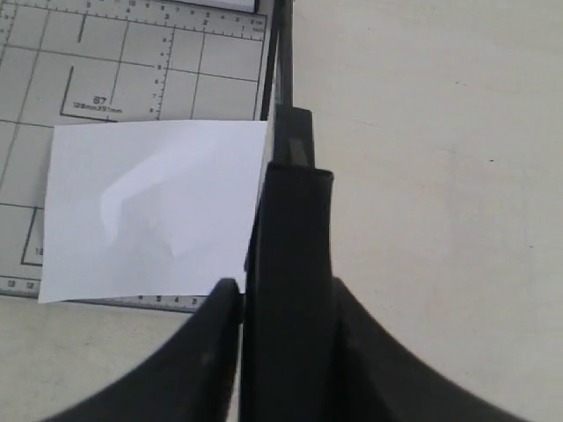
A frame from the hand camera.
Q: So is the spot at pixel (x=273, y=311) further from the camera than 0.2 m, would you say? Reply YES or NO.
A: NO
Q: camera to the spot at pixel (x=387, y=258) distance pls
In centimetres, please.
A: 30.8 cm
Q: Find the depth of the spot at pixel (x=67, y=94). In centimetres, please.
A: 27.1 cm
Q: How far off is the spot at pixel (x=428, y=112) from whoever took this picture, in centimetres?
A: 33.7 cm
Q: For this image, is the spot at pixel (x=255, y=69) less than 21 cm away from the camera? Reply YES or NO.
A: NO
